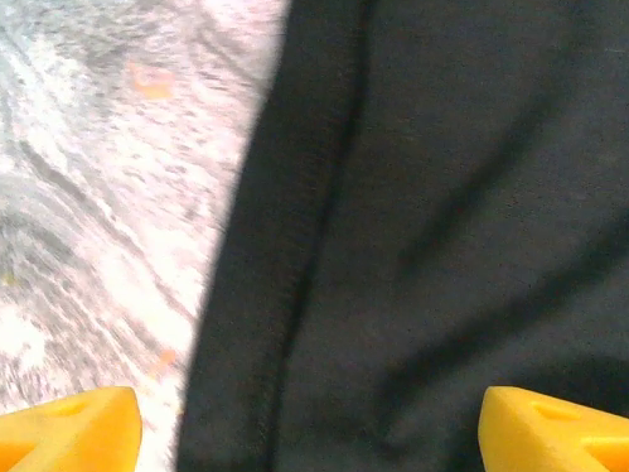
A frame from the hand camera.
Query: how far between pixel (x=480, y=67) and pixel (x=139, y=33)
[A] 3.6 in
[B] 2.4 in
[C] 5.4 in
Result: [A] 3.6 in
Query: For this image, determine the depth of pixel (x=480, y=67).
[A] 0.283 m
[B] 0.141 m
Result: [B] 0.141 m
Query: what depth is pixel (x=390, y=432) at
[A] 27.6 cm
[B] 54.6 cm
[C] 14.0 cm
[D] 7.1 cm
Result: [C] 14.0 cm
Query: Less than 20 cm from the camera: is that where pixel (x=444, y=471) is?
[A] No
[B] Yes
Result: [B] Yes
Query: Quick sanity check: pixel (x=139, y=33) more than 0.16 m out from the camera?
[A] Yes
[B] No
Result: [B] No
